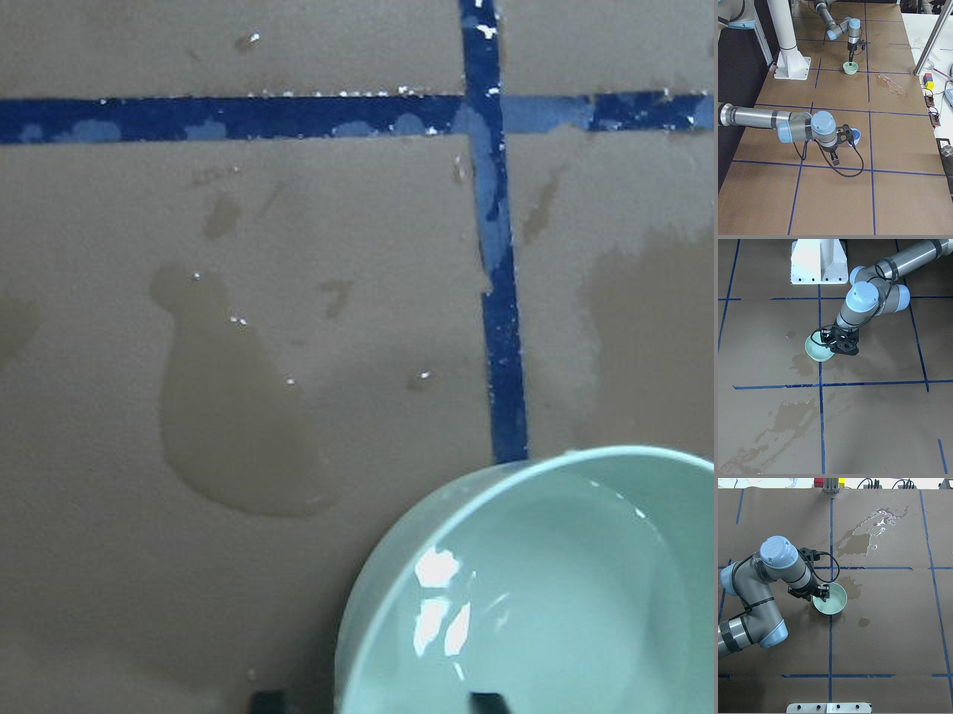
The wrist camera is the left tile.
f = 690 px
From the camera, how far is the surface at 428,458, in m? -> Somewhere near 0.177 m.
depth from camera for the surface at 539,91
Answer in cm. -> About 18.3 cm.
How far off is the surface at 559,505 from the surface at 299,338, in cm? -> Just about 7.8 cm.
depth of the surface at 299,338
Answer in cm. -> Roughly 16.8 cm from the viewpoint.
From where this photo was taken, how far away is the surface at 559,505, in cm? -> Roughly 17.7 cm.
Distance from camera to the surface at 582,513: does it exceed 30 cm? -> no
